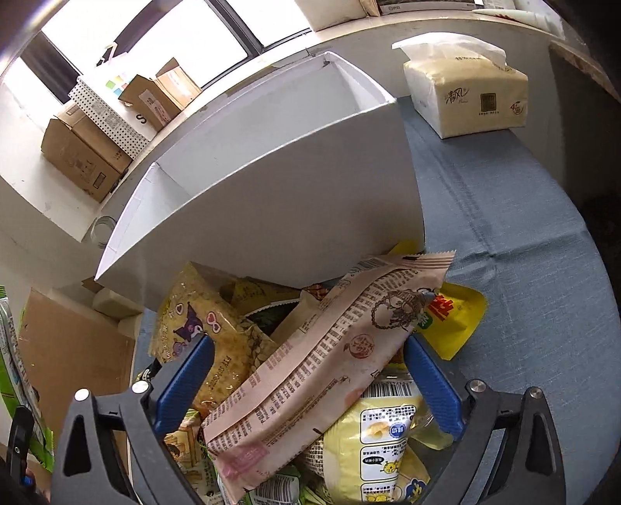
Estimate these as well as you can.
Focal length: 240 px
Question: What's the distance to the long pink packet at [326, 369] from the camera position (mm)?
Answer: Somewhere near 97mm.

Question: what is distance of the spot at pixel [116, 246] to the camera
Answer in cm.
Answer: It's roughly 20.6cm from the lens.

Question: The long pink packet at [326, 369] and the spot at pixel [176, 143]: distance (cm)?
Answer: roughly 33.2cm

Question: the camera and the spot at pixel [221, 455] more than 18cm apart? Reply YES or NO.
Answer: NO

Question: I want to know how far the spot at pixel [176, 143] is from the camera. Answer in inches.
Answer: Estimated at 10.4in.

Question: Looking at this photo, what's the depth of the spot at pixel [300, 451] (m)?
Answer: It's about 0.088m away.

